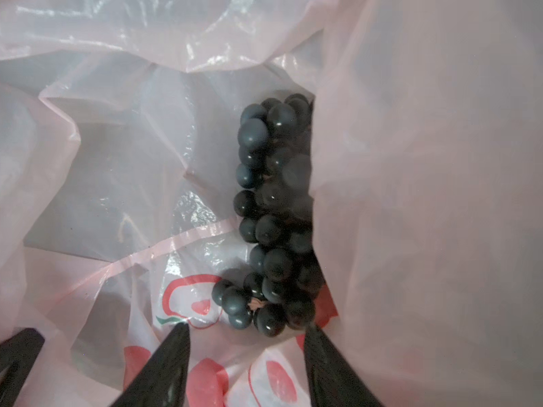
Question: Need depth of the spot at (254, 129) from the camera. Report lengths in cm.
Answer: 13.3cm

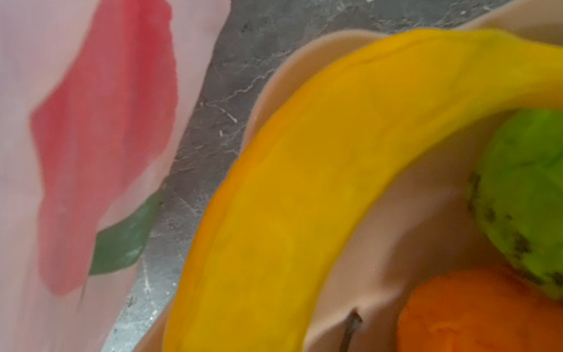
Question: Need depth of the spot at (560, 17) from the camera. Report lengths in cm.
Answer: 11.8cm

